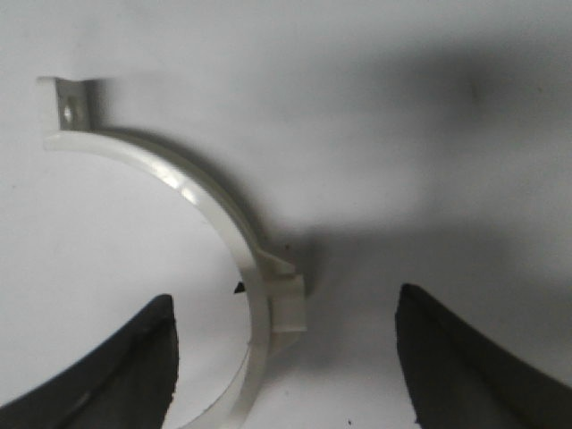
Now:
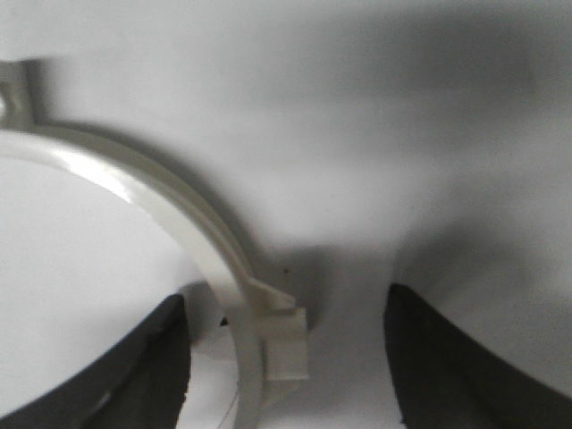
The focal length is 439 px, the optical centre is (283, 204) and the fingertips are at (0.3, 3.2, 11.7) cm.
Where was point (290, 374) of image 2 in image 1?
[291, 326]
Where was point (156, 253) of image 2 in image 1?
[186, 232]
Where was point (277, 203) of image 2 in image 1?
[281, 193]
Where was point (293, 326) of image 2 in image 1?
[294, 287]
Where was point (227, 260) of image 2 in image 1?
[244, 237]
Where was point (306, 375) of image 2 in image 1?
[304, 327]
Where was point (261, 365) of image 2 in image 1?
[269, 320]
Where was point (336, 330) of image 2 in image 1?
[330, 295]
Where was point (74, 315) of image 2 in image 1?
[115, 285]
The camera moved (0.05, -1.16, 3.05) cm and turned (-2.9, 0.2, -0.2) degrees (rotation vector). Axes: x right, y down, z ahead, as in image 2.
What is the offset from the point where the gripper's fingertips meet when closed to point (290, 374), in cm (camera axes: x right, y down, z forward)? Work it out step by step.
Same point in image 1: (291, 326)
Lens distortion: small
Without the rotation = (291, 326) rotated by (2.9, -0.2, 0.2) degrees = (289, 302)
Parallax in y = 302 - 374 = -72 px
Pixels from centre = 302 - 204 = 98 px
Depth = (focal length * move down - pixels from centre * move ahead) / parallax = (439 * (-1.16) - 98 * 3.05) / (-72) = (-509.24 - 298.9) / (-72) = -808.14 / (-72) = 11.2 cm
Right of the camera = (x - centre x) * depth / focal length = (290 - 283) * 11.2 / 439 = 0.2 cm
Down from the camera = (y - centre y) * depth / focal length = (374 - 204) * 11.2 / 439 = 4.3 cm
From the fingertips = (right, down, depth) - fingertips = (0.2, 4.3, 11.2) - (0.3, 3.2, 11.7) = (-0.1, 1.1, -0.5) cm
Between the fingers? yes
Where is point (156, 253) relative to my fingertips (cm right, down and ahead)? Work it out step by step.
Same point in image 1: (186, 232)
Lens distortion: small
Without the rotation = (186, 232) rotated by (2.9, -0.2, 0.2) degrees = (185, 209)
Parallax in y = 209 - 253 = -44 px
Pixels from centre = 209 - 204 = 5 px
Depth = (focal length * move down - pixels from centre * move ahead) / parallax = (439 * (-1.16) - 5 * 3.05) / (-44) = (-509.24 - 15.25) / (-44) = -524.49 / (-44) = 11.9 cm
Right of the camera = (x - centre x) * depth / focal length = (156 - 283) * 11.9 / 439 = -3.4 cm
Down from the camera = (y - centre y) * depth / focal length = (253 - 204) * 11.9 / 439 = 1.3 cm
From the fingertips = (right, down, depth) - fingertips = (-3.4, 1.3, 11.9) - (0.3, 3.2, 11.7) = (-3.7, -1.9, 0.2) cm
Between the fingers? maybe
